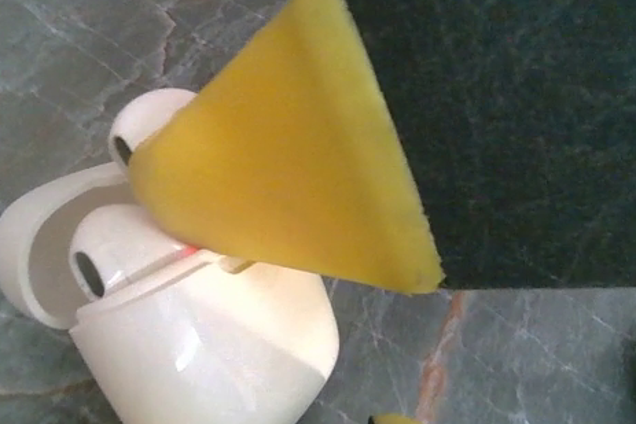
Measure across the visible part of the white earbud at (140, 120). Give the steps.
Actual size ≈ 1.2 cm
Endpoints: (110, 153), (170, 90)
Size in pixels = sqrt((170 - 110)^2 + (153 - 90)^2) = 87 px
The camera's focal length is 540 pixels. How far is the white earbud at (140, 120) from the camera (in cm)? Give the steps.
Depth = focal length * actual size / size in pixels = 540 * 1.2 / 87 = 7.4 cm
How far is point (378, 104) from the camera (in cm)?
5.2
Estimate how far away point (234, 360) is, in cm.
7.1
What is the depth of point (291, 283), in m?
0.083
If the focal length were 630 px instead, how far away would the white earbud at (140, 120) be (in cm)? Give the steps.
Depth = focal length * actual size / size in pixels = 630 * 1.2 / 87 = 8.7 cm
